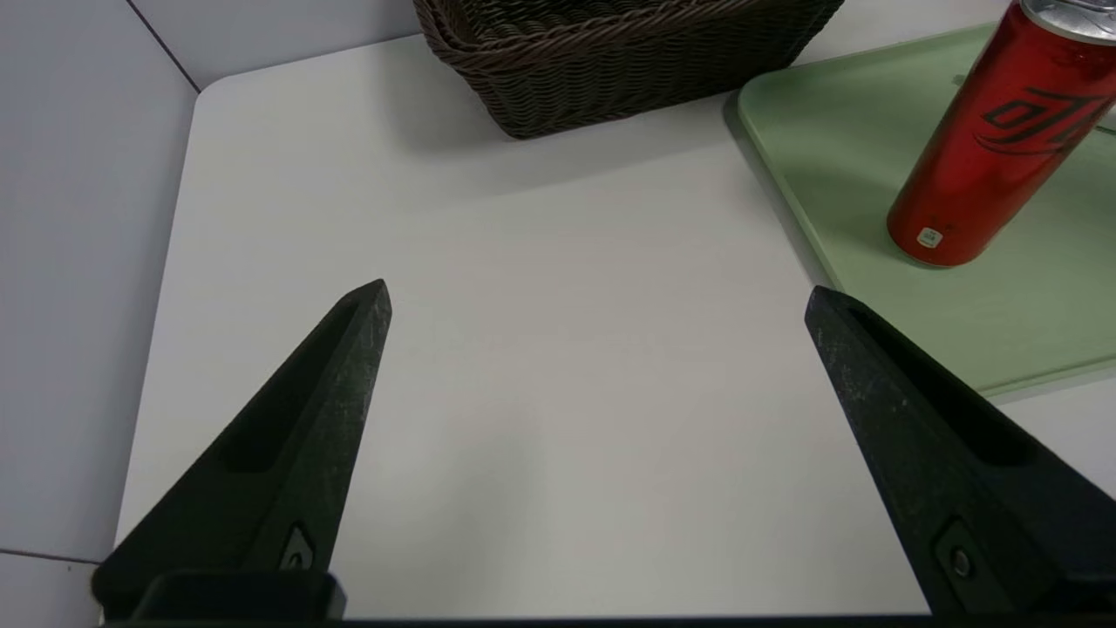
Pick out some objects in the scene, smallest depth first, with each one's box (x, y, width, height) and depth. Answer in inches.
- red soda can: [888, 0, 228, 267]; 8.9 in
- brown wicker basket: [414, 0, 429, 139]; 13.3 in
- green tray: [738, 25, 378, 369]; 15.4 in

